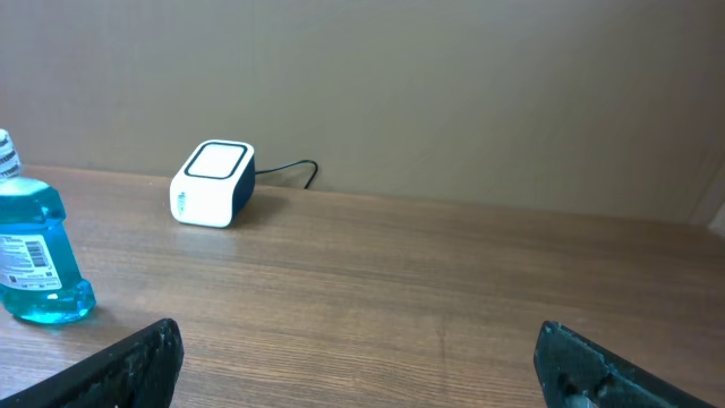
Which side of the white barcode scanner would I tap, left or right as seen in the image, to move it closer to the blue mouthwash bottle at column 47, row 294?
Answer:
right
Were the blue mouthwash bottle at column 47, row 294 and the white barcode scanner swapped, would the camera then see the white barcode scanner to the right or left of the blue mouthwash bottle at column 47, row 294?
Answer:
left
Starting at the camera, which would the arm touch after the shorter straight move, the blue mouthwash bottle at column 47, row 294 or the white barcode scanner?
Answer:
the blue mouthwash bottle
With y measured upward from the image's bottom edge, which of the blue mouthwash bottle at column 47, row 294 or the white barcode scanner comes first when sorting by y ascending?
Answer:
the blue mouthwash bottle
